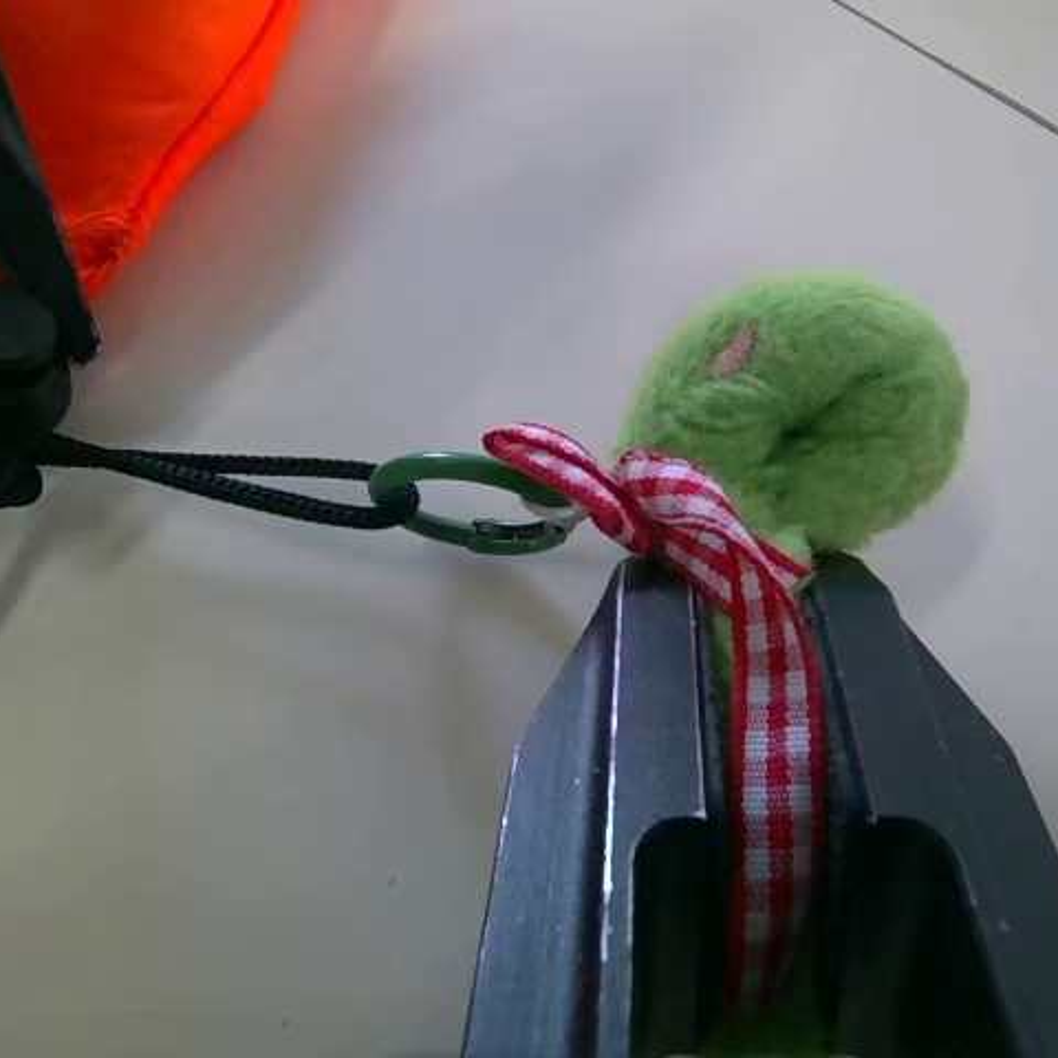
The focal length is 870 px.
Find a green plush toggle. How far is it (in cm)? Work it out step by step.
Position in the image: (810, 406)
Edge pixels: (676, 330), (946, 480)
Size in the image = sqrt((946 - 676)^2 + (480 - 330)^2) = 309 px
Physical size: about 3.3 cm
Depth = focal length * physical size / size in the image = 870 * 3.3 / 309 = 9.3 cm
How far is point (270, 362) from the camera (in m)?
0.120
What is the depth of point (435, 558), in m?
0.106
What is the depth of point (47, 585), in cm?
10.2
